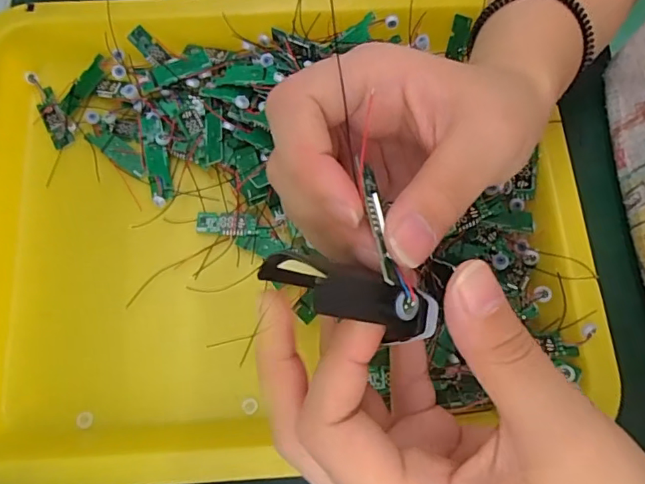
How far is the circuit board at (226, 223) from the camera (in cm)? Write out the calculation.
Edges: (196, 224), (258, 224)
Actual size ≈ 3.5 cm
Size in pixels = 258 − 196 = 62 px
Focal length ≈ 500 px
Distance = focal length × actual size / size in pixels = 500 × 3.5 / 62 = 28.2 cm
